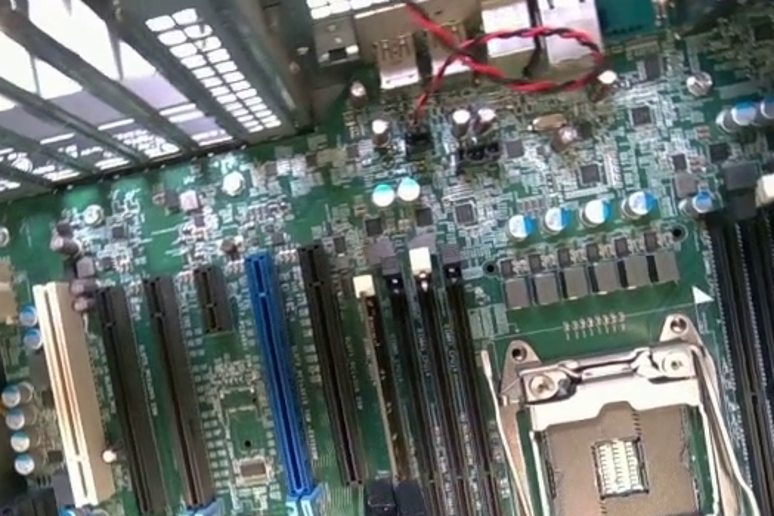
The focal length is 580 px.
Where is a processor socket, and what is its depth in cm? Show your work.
Pixel: (615, 466)
Opposite edges: (516, 483), (730, 450)
Span in the image = sqrt((730 - 516)^2 + (483 - 450)^2) = 217 px
Physical span: about 7.7 cm
Distance from the camera = focal length * physical span / span in the image = 580 * 7.7 / 217 = 20.6 cm
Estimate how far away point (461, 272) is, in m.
0.198
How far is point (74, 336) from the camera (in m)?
0.223
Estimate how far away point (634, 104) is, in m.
0.204
